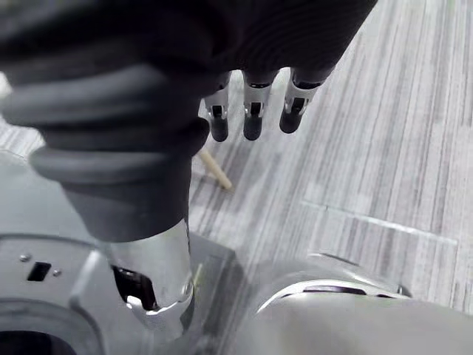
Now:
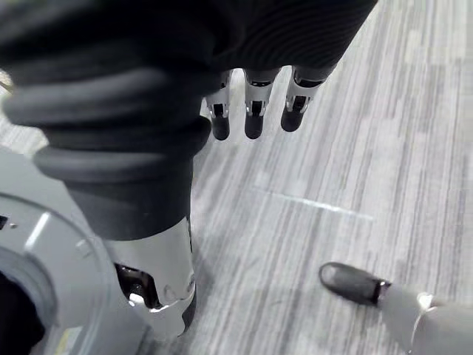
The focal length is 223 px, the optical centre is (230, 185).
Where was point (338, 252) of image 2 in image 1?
[418, 283]
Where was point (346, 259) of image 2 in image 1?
[428, 291]
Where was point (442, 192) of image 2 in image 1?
out of view
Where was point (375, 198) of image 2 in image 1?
[459, 219]
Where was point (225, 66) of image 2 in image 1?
on the gripper
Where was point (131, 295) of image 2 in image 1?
on the gripper
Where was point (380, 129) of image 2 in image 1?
[456, 138]
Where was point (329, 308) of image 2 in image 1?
[409, 352]
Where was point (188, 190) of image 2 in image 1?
on the gripper
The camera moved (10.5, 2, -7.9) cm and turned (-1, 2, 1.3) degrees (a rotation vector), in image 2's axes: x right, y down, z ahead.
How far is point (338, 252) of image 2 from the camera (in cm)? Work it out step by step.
Same point in image 1: (418, 283)
Lens distortion: small
With the camera's turn undone = (418, 283) rotated by (1, -2, -1.3) degrees = (406, 272)
Disparity in x = 406 - 338 = 68 px
Pixels from centre = 406 - 230 = 176 px
Depth = (focal length * move right - pixels from centre * move ahead) / disparity = (223 * 10.5 - 176 * (-7.9)) / 68 = (2341.5 - (-1390.4)) / 68 = 3731.9 / 68 = 54.9 cm
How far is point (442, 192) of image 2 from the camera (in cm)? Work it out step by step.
Same point in image 1: out of view, so can't triangulate
Depth ~ 53.2 cm
